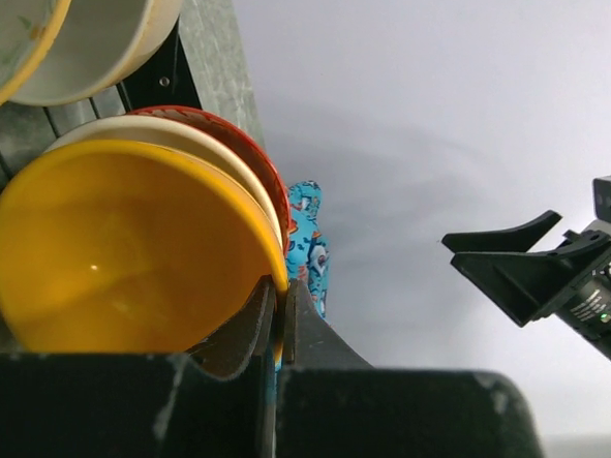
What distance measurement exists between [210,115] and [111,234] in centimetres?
7.2

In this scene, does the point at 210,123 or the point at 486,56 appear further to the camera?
the point at 486,56

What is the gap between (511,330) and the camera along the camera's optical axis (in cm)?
69.4

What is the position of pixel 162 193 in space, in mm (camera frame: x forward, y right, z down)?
(160, -57, -14)

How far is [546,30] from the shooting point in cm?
56.0

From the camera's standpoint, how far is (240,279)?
0.17m

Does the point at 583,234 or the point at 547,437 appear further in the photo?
the point at 547,437

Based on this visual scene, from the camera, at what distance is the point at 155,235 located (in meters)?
0.17

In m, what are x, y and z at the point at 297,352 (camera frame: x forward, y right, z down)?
(0.080, -0.002, 0.025)

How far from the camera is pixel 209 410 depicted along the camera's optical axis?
1.85 inches

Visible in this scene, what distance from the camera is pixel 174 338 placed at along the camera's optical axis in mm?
177

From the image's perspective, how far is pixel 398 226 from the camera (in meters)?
0.67

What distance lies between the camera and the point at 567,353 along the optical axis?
2.267 feet

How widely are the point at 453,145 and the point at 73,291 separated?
1.902 feet

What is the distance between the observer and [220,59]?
19.67 inches

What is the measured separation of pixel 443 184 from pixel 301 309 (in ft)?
1.91

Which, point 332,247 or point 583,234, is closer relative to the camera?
point 583,234

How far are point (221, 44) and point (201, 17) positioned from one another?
5.6 cm

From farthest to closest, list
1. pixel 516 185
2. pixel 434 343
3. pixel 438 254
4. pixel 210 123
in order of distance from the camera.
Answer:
pixel 434 343 > pixel 438 254 > pixel 516 185 > pixel 210 123

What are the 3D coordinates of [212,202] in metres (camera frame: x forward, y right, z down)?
(0.159, -0.037, -0.010)

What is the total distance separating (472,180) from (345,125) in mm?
216

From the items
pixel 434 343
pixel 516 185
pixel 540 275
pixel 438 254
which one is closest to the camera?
pixel 540 275

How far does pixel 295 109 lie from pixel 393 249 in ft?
0.92
